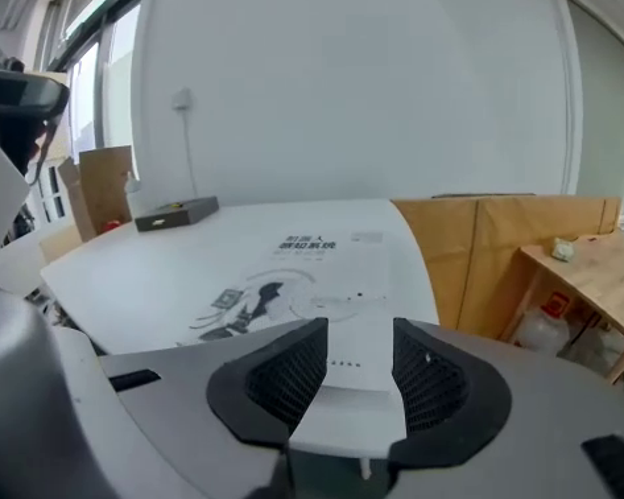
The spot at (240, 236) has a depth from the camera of 17 in.
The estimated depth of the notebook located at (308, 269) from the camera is 10 in.
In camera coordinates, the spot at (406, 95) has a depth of 22 in.
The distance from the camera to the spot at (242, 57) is 23 in.
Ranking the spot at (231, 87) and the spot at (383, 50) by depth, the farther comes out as the spot at (231, 87).
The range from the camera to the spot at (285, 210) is 24 in.
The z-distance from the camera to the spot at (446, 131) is 23 in.
